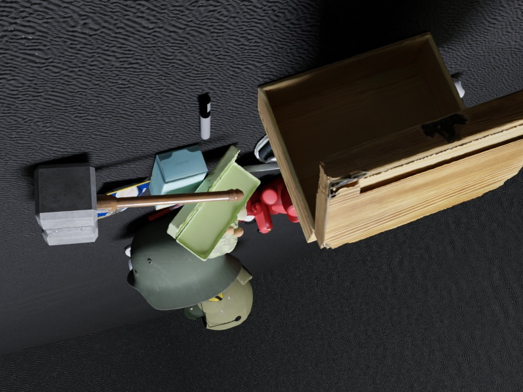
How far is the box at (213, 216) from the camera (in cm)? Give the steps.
Opposite edges: (239, 150), (172, 237)
Real size ≈ 19.4 cm
Size in pixels = sqrt((239 - 172)^2 + (237 - 150)^2) = 110 px
Focal length ≈ 600 px
Depth = focal length * real size / size in pixels = 600 * 19.4 / 110 = 105.8 cm
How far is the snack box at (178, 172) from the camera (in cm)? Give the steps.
Opposite edges: (152, 170), (208, 170)
Real size ≈ 9.8 cm
Size in pixels = 208 - 152 = 56 px
Depth = focal length * real size / size in pixels = 600 * 9.8 / 56 = 105.0 cm
